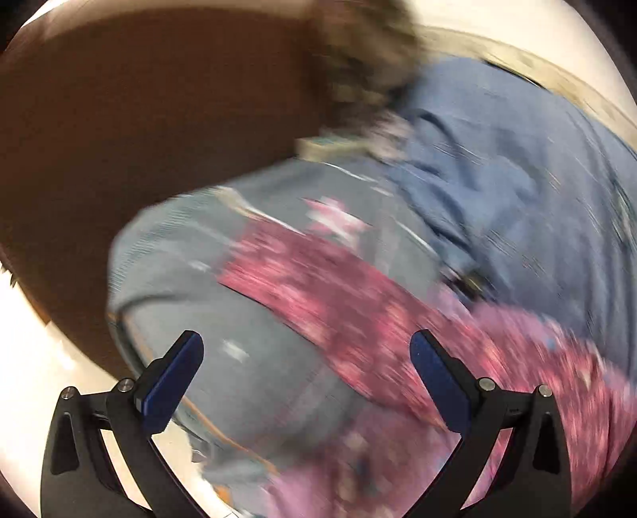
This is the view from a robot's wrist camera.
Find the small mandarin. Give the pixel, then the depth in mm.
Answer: I'd need a view that shows the small mandarin, and this one doesn't.
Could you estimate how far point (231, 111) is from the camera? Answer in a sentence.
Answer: From the viewpoint of this photo, point (231, 111) is 301 millimeters away.
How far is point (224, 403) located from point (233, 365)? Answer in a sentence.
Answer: The real-world distance between point (224, 403) and point (233, 365) is approximately 33 millimeters.
